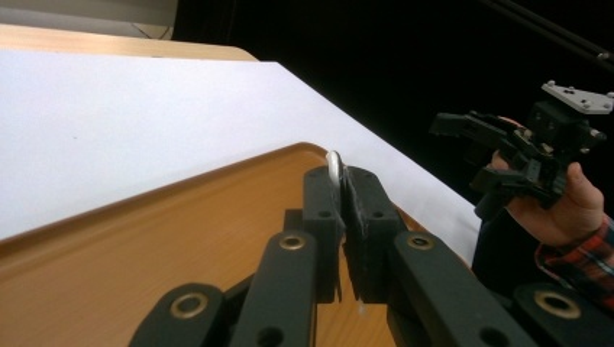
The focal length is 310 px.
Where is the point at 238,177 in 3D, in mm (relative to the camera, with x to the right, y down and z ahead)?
(-67, 4, 311)

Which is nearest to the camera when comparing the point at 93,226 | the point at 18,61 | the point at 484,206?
the point at 93,226

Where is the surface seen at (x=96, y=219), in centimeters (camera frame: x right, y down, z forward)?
(-13.7, 3.0, 20.4)

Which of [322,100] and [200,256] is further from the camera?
[322,100]

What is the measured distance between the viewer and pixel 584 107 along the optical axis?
280mm

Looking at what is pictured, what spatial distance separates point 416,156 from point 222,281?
1.150 metres

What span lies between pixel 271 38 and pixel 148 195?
135.7 centimetres

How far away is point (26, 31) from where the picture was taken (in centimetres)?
37.8

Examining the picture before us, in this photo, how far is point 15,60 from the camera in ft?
0.974

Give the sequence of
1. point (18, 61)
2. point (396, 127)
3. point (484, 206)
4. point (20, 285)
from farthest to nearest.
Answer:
1. point (396, 127)
2. point (484, 206)
3. point (18, 61)
4. point (20, 285)

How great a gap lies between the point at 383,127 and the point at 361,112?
11.3 centimetres

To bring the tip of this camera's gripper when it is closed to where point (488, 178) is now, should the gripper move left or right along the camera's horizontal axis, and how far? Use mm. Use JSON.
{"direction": "right", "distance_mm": 149}

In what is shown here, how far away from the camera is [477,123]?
1.151 ft

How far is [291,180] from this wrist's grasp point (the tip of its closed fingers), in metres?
0.237

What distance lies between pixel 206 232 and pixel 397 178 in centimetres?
32.9

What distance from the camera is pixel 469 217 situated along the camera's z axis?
49.8cm

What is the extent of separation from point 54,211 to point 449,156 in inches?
47.68

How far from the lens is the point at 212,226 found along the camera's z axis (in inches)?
9.78

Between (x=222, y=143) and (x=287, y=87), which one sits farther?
(x=287, y=87)

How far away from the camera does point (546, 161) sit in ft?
1.004

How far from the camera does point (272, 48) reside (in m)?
1.441

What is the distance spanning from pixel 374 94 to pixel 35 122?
1.157 m

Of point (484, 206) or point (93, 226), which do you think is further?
point (484, 206)

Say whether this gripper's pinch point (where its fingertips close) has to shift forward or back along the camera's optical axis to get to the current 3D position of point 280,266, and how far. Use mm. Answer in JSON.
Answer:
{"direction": "back", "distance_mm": 49}

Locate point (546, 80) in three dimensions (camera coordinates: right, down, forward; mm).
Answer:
(754, -291, 972)

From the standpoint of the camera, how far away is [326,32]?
4.246ft

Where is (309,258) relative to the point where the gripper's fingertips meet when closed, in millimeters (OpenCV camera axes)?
(-10, 11, -48)
